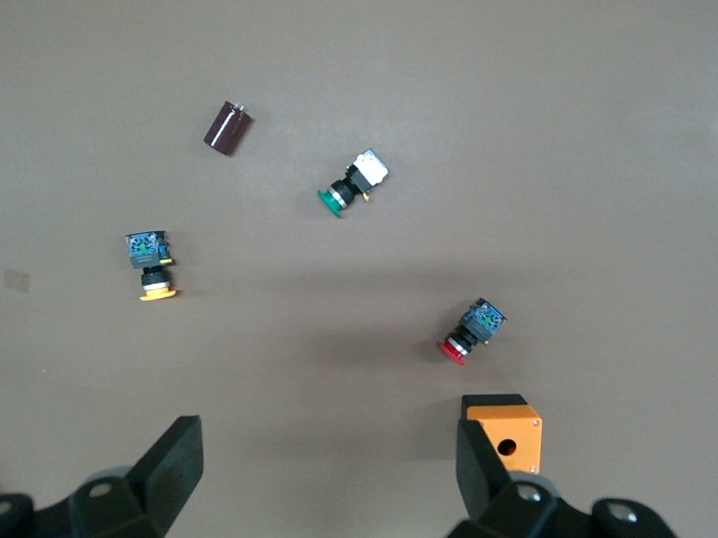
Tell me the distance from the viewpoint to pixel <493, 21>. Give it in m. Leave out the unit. 0.48
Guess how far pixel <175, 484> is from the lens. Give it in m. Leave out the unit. 0.13
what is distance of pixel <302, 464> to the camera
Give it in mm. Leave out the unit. 564
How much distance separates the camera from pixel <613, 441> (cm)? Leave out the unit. 56
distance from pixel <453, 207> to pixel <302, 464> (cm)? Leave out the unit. 38
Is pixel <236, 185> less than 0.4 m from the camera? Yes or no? no
